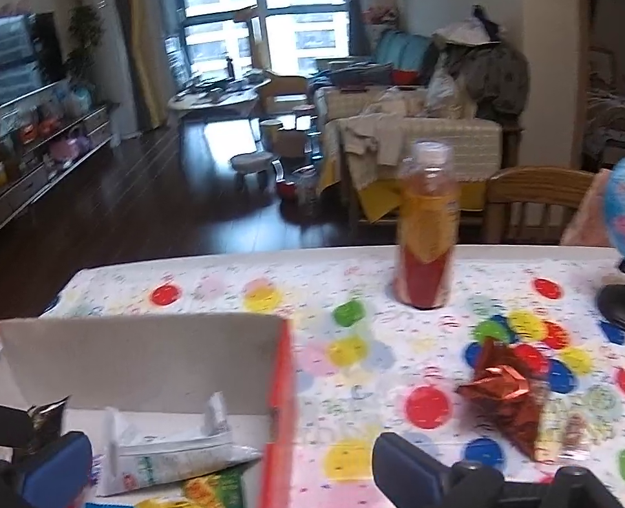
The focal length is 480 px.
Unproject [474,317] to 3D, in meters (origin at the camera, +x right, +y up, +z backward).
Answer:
(0.185, -0.066, -0.524)

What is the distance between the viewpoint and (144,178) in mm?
3367

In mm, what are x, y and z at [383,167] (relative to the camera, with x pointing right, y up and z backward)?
(306, 369, -2024)

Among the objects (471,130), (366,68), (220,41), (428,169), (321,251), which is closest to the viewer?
(428,169)

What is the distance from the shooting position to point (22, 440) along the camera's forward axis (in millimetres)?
163

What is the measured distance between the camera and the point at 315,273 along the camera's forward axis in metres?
0.617

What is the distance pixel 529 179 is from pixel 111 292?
0.793 meters

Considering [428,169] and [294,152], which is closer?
[428,169]

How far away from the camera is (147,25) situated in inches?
165.26

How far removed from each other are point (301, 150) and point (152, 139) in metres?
2.014

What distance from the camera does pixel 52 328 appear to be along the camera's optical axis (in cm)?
37.1

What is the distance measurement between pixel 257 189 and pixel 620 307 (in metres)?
2.604

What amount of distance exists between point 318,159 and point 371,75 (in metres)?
0.621

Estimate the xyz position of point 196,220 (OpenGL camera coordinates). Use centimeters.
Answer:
(-64.4, 19.7, -264.6)

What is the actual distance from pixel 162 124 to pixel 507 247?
4612 mm

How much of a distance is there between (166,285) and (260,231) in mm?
1848

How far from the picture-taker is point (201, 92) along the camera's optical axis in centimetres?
364.1

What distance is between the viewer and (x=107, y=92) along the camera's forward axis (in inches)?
163.26

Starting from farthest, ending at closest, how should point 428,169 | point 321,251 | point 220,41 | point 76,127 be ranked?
1. point 220,41
2. point 76,127
3. point 321,251
4. point 428,169

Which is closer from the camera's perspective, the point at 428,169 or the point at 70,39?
the point at 428,169

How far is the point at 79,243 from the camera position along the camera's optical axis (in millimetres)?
2488

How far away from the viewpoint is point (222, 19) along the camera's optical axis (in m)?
4.457

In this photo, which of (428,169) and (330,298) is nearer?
(428,169)
